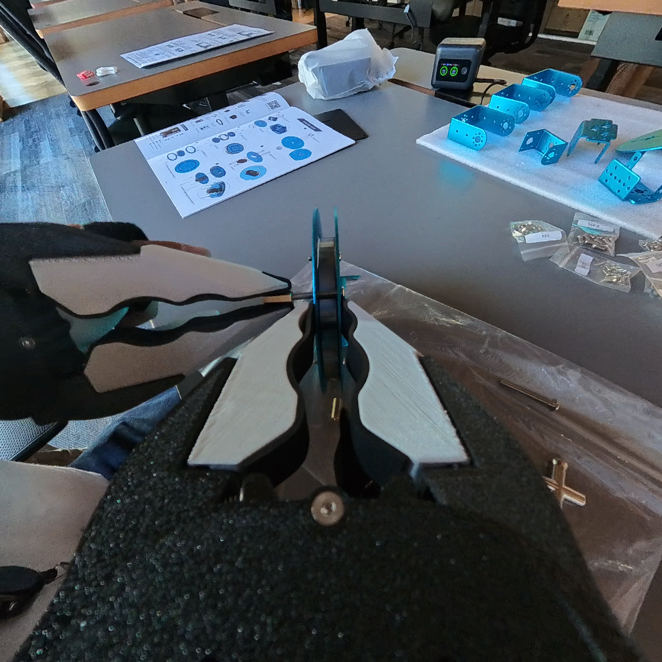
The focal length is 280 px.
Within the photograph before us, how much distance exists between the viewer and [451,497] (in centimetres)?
5.7

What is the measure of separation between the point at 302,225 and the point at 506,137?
328 mm

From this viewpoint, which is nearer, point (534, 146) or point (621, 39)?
point (534, 146)

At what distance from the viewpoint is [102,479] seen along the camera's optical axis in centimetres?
28.4

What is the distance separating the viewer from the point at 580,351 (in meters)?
0.22

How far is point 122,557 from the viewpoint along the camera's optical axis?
1.91 inches

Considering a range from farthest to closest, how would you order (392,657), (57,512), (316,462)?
(57,512) → (316,462) → (392,657)

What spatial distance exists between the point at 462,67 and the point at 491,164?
279 millimetres

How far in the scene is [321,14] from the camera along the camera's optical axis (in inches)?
74.57

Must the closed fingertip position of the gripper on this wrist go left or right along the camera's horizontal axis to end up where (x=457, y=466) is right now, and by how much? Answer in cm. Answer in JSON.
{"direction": "right", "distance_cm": 2.9}

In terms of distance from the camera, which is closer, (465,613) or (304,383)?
(465,613)

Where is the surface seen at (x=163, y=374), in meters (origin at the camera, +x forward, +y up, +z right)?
(0.139, -0.022, -0.084)

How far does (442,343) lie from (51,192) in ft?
9.87

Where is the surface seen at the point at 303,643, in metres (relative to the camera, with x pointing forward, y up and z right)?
(0.038, -0.042, -0.004)

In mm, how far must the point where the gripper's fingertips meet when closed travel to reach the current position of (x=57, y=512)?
274

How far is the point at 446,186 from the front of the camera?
1.163 ft

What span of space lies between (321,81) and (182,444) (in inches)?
26.55

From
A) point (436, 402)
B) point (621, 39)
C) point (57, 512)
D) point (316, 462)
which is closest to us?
point (436, 402)

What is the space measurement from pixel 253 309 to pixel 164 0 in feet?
8.23

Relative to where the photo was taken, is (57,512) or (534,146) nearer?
(57,512)

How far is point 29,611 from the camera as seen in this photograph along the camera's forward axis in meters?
0.16

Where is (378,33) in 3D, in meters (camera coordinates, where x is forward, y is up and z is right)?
(3.247, 3.472, 0.554)

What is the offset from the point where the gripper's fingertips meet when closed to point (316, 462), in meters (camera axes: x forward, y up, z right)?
(0.040, -0.106, -0.009)

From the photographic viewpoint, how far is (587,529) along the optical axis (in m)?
0.16

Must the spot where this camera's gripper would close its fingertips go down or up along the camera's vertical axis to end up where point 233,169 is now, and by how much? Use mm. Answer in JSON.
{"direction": "up", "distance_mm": 231}

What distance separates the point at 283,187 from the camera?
39.0 cm

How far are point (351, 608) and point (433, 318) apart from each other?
0.23m
